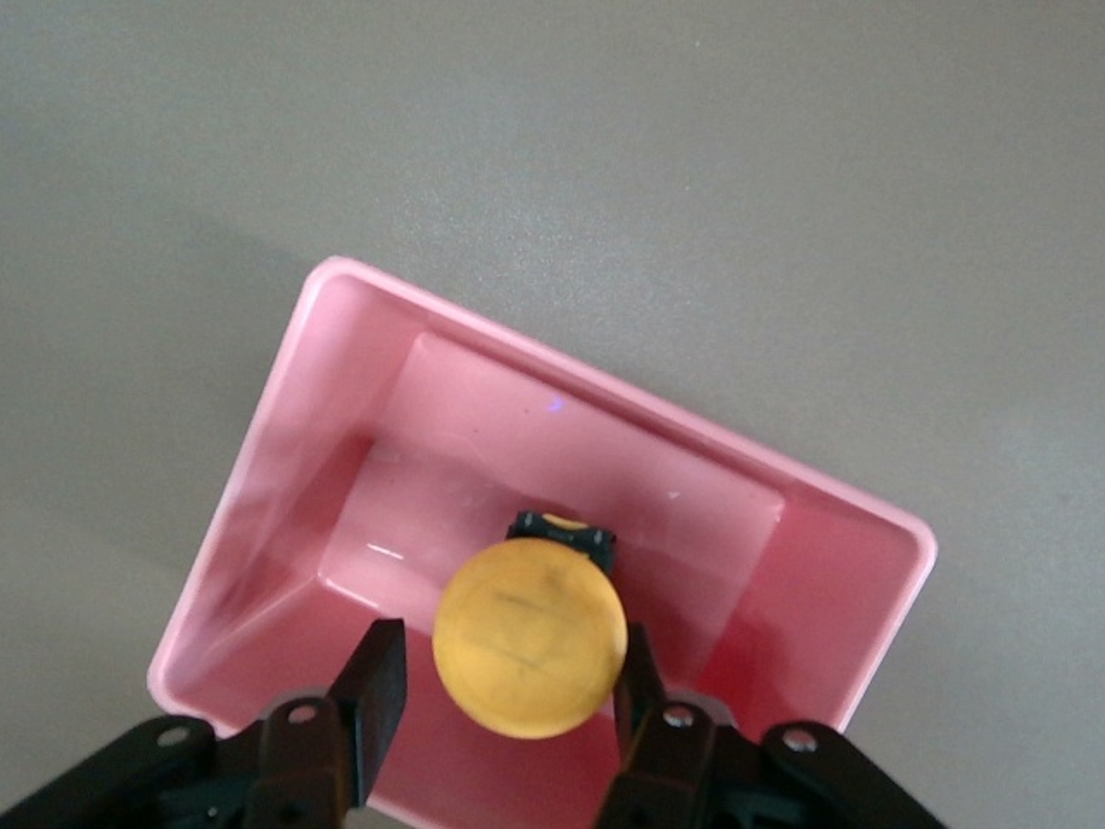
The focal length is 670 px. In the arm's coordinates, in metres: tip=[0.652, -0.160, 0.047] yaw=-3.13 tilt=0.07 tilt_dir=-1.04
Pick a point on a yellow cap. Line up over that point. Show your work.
Yellow cap: at (527, 641)
Where the gripper would land: (512, 660)
Error right in the picture ≈ 0.005 m
Error up in the picture ≈ 0.014 m
Picture right, in the arm's axes = (cos(yaw), sin(yaw)) = (cos(-3.13), sin(-3.13)) = (-1.000, -0.012)
Picture up, in the arm's axes = (-sin(yaw), cos(yaw)) = (0.012, -1.000)
Move = error right · picture right + error up · picture up = 0.005 · (-1.000, -0.012) + 0.014 · (0.012, -1.000) = (-0.005, -0.014) m
Target = tip + move = (0.652, -0.160) + (-0.005, -0.014) = (0.647, -0.174) m
Length of the move = √((-0.005)² + (-0.014)²) = 0.015 m
Lined up before the move (within 0.02 m)? 0.015 < 0.02, so yes
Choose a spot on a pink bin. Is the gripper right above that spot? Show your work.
Pink bin: at (285, 441)
Where the gripper would land: (512, 660)
Error right in the picture ≈ -0.050 m
Error up in the picture ≈ 0.056 m
Picture right, in the arm's axes = (cos(yaw), sin(yaw)) = (cos(-3.13), sin(-3.13)) = (-1.000, -0.012)
Picture up, in the arm's axes = (-sin(yaw), cos(yaw)) = (0.012, -1.000)
Move = error right · picture right + error up · picture up = -0.050 · (-1.000, -0.012) + 0.056 · (0.012, -1.000) = (0.051, -0.055) m
Target = tip + move = (0.652, -0.160) + (0.051, -0.055) = (0.703, -0.215) m
Length of the move = √(0.051² + (-0.055)²) = 0.075 m
Lined up (within 0.02 m)? 0.075 ≥ 0.02, so no
